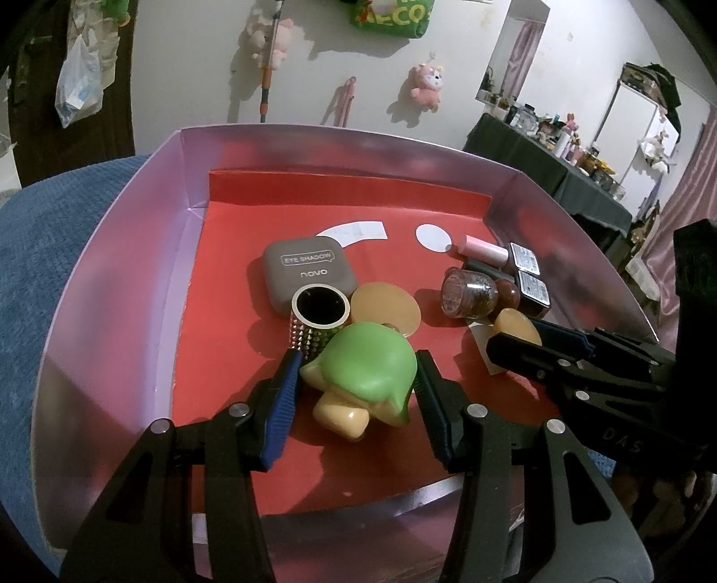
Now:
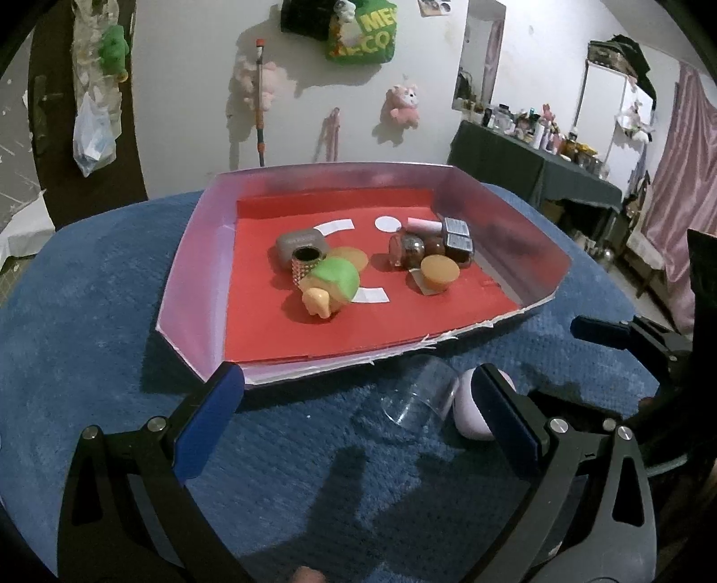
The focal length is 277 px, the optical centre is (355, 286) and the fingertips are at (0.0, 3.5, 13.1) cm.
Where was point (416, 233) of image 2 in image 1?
[480, 265]
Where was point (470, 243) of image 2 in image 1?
[545, 290]
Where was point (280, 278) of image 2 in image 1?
[268, 330]
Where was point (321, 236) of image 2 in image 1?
[340, 250]
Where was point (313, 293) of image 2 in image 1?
[338, 413]
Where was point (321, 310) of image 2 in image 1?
[350, 437]
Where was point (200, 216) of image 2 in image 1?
[142, 193]
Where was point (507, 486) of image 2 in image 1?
out of view
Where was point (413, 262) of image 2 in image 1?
[478, 314]
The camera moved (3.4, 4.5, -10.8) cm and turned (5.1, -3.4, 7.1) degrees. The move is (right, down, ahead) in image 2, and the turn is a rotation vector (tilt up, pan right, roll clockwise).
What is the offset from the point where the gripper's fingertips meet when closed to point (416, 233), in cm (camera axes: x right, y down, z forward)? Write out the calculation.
In image 1: (480, 265)
Lens distortion: small
Corrected for the turn = (480, 265) rotated by (-5.1, 3.4, -7.1) degrees = (497, 273)
Shift in x = 497 − 416 = 81 px
Pixels from centre = 497 − 355 = 142 px
Depth = (focal length × move right − pixels from centre × move ahead) ÷ shift = (277 × 3.4 − 142 × (-10.8)) ÷ 81 = (941.8 − (-1533.6)) ÷ 81 = 2475.4 ÷ 81 = 30.6 cm
Right of the camera ≈ 7.0 cm
Down from the camera ≈ -6.0 cm
Offset = (right, down, depth) − fingertips = (7.0, -6.0, 30.6) − (0.0, 3.5, 13.1) = (7.0, -9.5, 17.5) cm
Would the fingertips close on that exact spot? no
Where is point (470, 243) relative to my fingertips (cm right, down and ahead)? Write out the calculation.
In image 1: (545, 290)
Lens distortion: too large to triangulate
Depth by eye ≈ 27.9 cm
Right of the camera ≈ 12.4 cm
Down from the camera ≈ -4.6 cm
Offset = (right, down, depth) − fingertips = (12.4, -4.6, 27.9) − (0.0, 3.5, 13.1) = (12.4, -8.1, 14.8) cm
Would the fingertips close on that exact spot? no
